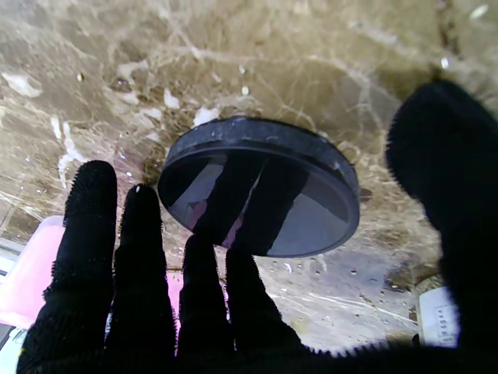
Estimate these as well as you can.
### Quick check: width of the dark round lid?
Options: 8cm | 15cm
8cm

